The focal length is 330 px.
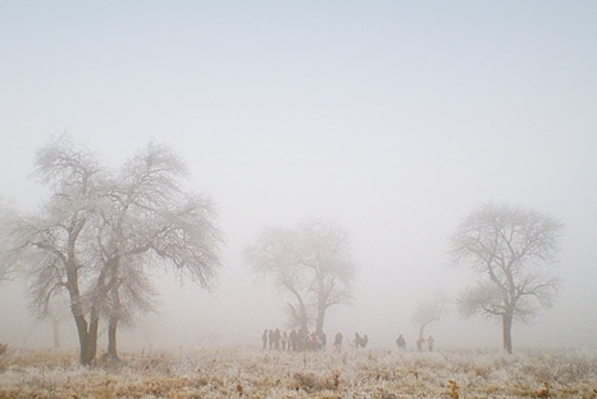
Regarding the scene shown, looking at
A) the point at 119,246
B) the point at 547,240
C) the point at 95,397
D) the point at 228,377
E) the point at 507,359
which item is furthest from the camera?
the point at 547,240

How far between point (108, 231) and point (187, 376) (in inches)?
312

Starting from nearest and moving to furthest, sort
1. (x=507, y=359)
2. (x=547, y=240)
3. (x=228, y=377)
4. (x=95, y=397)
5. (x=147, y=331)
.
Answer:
(x=95, y=397)
(x=228, y=377)
(x=507, y=359)
(x=547, y=240)
(x=147, y=331)

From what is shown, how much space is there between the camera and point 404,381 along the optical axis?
39.2 feet

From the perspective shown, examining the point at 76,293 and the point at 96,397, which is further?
the point at 76,293

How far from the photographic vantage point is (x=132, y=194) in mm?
15912

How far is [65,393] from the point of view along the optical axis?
9.41m

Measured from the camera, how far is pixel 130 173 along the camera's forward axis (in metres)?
16.1

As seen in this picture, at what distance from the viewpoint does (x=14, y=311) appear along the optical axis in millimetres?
51341

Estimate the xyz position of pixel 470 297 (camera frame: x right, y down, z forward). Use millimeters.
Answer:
(12723, 7249, 26054)

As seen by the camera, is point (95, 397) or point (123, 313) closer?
point (95, 397)

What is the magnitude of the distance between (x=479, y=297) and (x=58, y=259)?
89.4 feet

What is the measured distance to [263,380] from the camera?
460 inches

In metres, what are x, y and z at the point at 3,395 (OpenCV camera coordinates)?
(-8.68, 5.74, 9.27)

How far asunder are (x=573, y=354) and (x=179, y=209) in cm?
2426

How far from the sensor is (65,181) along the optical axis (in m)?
15.9

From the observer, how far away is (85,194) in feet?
50.6

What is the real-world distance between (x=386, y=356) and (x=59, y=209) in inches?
727

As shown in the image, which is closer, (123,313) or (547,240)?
(123,313)

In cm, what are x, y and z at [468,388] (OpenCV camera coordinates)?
(535, 600, 1119)

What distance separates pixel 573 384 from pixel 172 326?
63.7m

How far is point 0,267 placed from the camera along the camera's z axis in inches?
901

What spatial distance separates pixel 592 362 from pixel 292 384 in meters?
15.3
